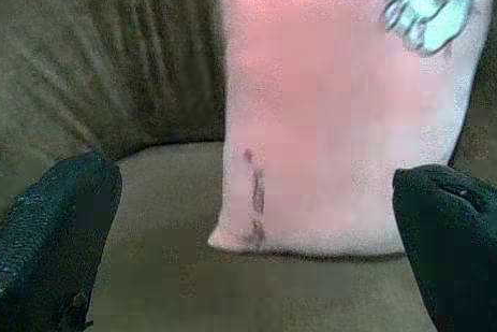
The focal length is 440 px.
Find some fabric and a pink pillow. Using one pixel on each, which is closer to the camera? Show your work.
Fabric: pixel (482, 258), depth ~ 7.1 cm
Pink pillow: pixel (355, 40), depth ~ 41.2 cm
Comparison: 7.1 < 41.2
Answer: fabric
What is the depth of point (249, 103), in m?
0.457
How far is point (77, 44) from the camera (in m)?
0.642
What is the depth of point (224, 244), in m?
0.543
